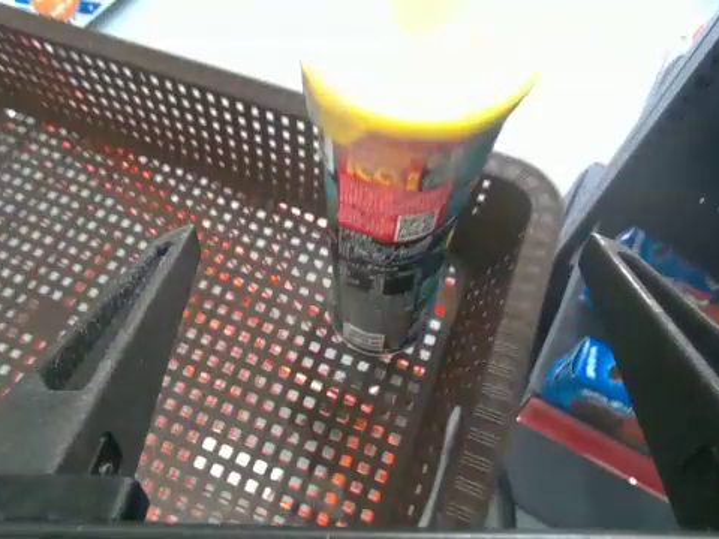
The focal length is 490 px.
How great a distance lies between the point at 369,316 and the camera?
0.250 metres

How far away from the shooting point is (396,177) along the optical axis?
0.492 ft

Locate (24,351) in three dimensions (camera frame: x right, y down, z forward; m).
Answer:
(-0.229, 0.056, 0.326)

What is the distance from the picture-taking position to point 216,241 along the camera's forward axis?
1.191 ft

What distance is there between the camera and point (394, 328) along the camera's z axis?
26.6 centimetres

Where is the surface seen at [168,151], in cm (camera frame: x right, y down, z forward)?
(-14.9, -9.2, 37.9)

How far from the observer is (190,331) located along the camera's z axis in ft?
1.105

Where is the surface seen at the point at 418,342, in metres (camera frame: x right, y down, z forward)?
(0.041, 0.050, 0.338)

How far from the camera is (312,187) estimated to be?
35.5cm

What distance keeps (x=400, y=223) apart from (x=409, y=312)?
0.087m

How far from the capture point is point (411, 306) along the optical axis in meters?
0.244

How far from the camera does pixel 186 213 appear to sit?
373mm

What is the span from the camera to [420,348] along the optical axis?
1.109 feet
